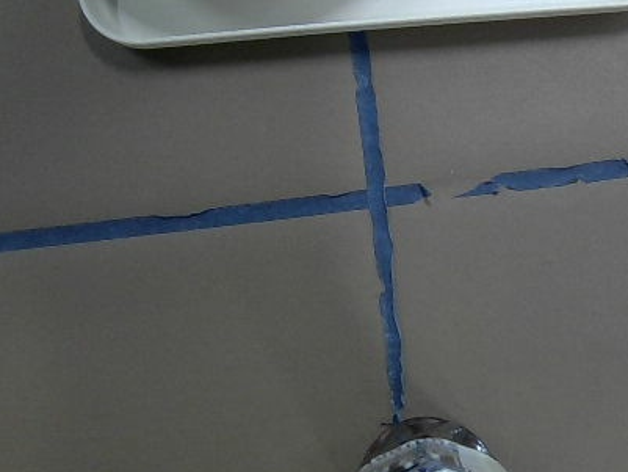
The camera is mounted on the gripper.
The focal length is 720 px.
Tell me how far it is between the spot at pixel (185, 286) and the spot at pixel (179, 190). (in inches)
About 1.9 inches

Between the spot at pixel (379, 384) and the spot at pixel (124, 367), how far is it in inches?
About 5.0 inches

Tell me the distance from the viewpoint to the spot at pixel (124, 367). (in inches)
About 14.5 inches

